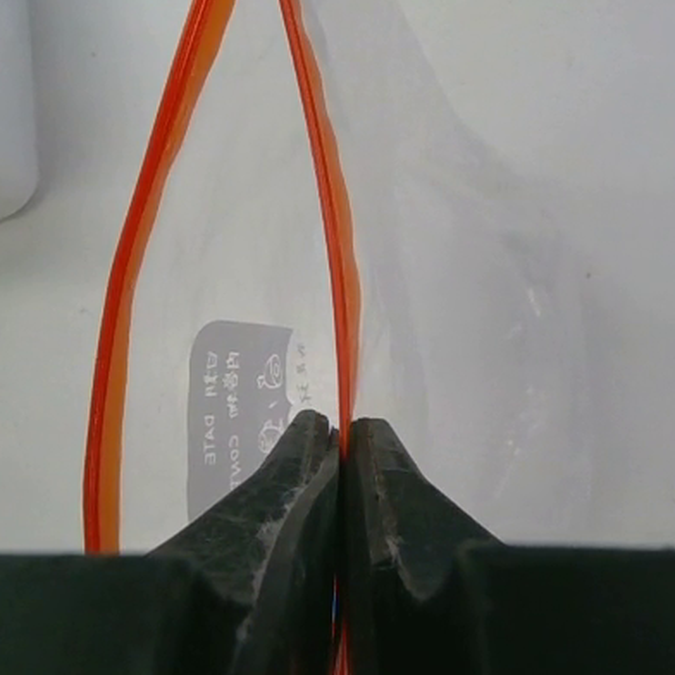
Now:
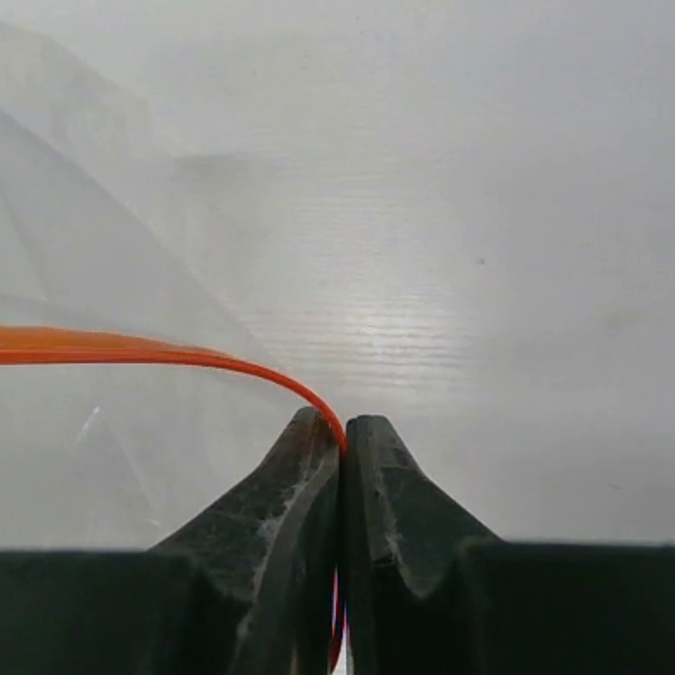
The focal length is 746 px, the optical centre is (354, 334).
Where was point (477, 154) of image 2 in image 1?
[605, 189]
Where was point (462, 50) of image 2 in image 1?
[607, 99]
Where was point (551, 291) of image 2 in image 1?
[652, 320]
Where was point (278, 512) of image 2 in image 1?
on the gripper
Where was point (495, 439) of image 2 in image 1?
[576, 442]
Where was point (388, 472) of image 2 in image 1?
on the gripper
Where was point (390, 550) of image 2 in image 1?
on the gripper
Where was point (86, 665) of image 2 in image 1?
on the gripper
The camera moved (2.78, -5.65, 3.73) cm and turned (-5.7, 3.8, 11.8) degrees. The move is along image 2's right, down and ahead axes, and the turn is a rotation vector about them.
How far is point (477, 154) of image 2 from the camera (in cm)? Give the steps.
In image 1: (605, 189)
Lens distortion: small
Without the rotation = (605, 189) rotated by (5.7, -3.8, -11.8) degrees = (515, 70)
Shift in y = 70 - 154 = -84 px
Pixels from centre = 70 - 334 = -264 px
Depth = (focal length × move down - pixels from centre × move ahead) / shift = (746 × (-5.65) - (-264) × 3.73) / (-84) = (-4214.9 - (-984.72)) / (-84) = -3230.18 / (-84) = 38.5 cm
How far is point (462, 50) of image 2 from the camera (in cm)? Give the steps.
In image 1: (607, 99)
Lens distortion: small
Without the rotation = (607, 99) rotated by (5.7, -3.8, -11.8) degrees = (500, -23)
Shift in y = -23 - 50 = -73 px
Pixels from centre = -23 - 334 = -357 px
Depth = (focal length × move down - pixels from centre × move ahead) / shift = (746 × (-5.65) - (-357) × 3.73) / (-73) = (-4214.9 - (-1331.61)) / (-73) = -2883.29 / (-73) = 39.5 cm
